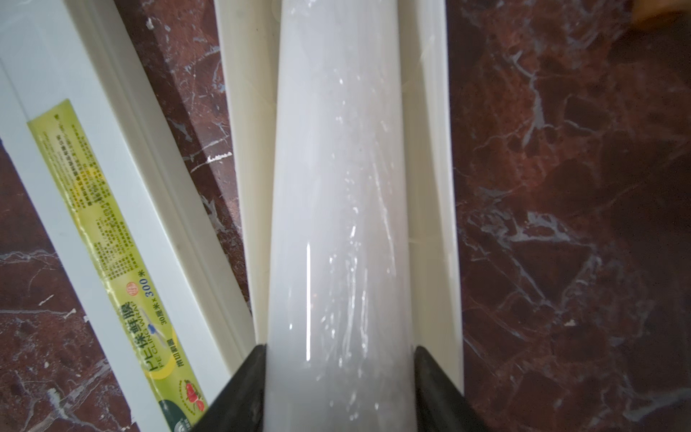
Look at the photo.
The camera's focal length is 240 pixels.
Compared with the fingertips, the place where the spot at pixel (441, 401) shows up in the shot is lower.
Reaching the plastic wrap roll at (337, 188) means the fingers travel 0.1cm left, 5.9cm up and 1.6cm forward.
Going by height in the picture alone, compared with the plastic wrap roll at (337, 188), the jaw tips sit lower.
